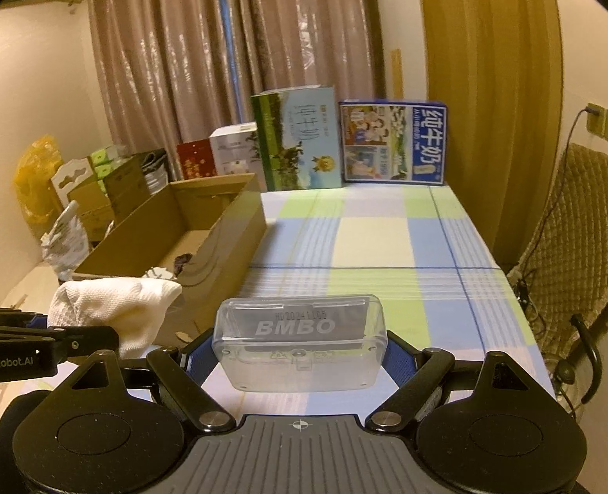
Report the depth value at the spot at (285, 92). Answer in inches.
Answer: roughly 25 in
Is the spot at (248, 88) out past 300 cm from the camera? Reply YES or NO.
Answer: NO
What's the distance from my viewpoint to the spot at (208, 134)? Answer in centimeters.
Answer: roughly 166 cm
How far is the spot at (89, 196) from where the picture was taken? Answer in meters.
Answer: roughly 1.07 m
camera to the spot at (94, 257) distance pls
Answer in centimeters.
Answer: roughly 38 cm
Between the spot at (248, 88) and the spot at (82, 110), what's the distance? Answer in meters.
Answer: roughly 1.22 m
